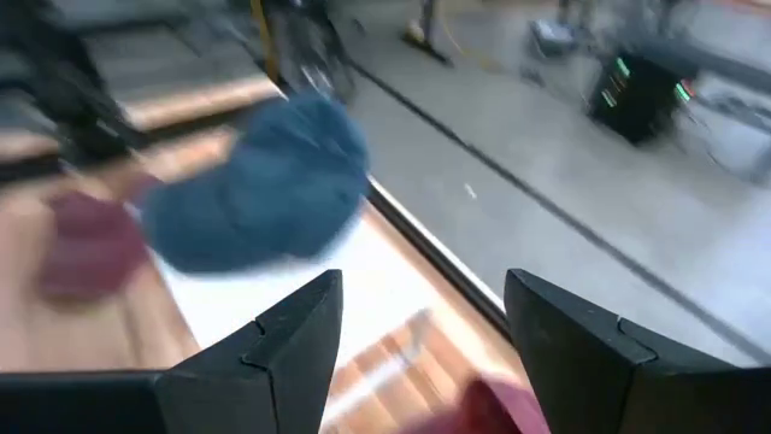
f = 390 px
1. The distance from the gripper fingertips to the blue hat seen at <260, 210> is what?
32.8 centimetres
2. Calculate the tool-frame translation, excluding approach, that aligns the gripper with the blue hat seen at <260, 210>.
14.7 centimetres to the left, 7.9 centimetres down
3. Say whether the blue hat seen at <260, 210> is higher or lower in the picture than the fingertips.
higher
